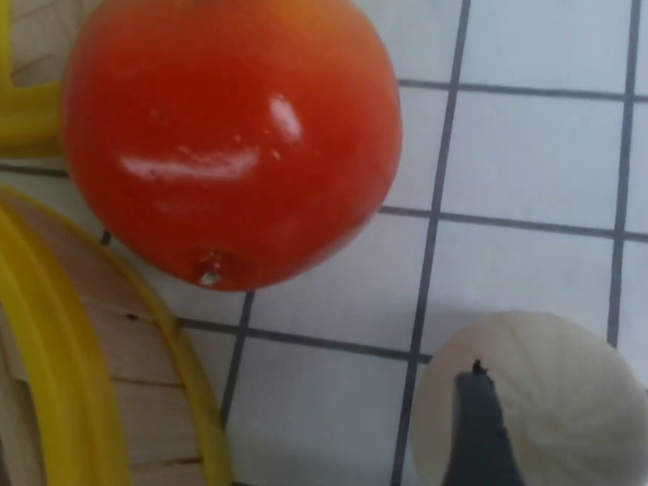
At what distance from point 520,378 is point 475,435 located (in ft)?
0.170

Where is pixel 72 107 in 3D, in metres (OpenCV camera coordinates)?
(-0.056, -0.030, 0.152)

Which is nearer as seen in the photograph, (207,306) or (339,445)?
(339,445)

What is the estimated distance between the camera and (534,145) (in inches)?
7.63

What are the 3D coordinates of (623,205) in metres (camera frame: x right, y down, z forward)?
(0.083, -0.010, 0.183)

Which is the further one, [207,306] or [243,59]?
[207,306]

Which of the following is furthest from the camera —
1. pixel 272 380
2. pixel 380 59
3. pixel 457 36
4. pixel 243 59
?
pixel 457 36

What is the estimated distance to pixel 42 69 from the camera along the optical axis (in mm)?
211

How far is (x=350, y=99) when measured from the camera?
0.500 ft

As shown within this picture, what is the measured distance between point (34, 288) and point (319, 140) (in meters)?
0.067

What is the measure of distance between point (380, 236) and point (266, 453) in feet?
0.227

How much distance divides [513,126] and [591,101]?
0.023 metres

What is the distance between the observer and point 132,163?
144 millimetres

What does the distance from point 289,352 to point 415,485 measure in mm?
50

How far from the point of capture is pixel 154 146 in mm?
142

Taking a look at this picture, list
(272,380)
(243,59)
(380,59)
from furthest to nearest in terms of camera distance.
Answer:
(272,380) → (380,59) → (243,59)

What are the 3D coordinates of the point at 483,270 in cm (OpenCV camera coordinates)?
(4.5, 0.8, 18.6)

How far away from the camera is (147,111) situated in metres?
0.141

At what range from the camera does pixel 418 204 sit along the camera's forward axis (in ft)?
0.642

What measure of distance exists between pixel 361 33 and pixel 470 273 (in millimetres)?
72

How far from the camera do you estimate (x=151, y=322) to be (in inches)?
7.11

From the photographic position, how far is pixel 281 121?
14.2 cm
